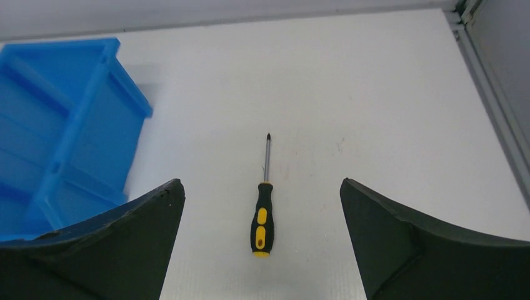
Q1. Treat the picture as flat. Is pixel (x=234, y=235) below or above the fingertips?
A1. below

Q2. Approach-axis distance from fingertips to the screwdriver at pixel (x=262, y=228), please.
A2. 3.8 cm

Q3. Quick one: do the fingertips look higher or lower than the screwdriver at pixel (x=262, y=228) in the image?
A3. higher

